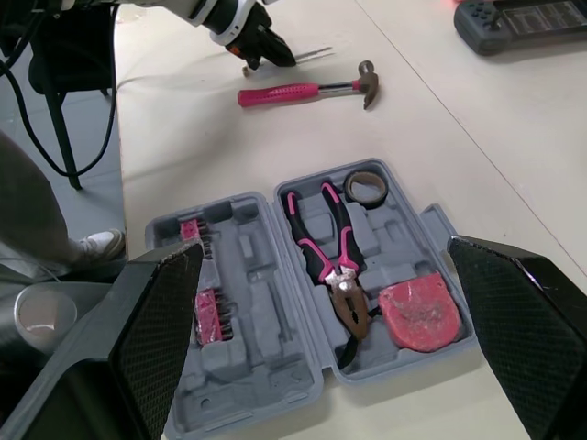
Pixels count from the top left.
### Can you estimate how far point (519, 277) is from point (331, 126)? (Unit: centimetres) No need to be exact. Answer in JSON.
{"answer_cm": 38}

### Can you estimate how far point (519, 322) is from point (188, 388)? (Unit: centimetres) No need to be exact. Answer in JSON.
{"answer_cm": 26}

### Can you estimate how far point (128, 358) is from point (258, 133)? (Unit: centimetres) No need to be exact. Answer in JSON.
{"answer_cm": 40}

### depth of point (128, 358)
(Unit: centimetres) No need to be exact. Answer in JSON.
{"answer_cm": 6}

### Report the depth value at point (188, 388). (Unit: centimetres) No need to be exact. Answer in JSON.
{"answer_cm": 27}

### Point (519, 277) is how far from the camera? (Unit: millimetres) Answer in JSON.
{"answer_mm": 70}

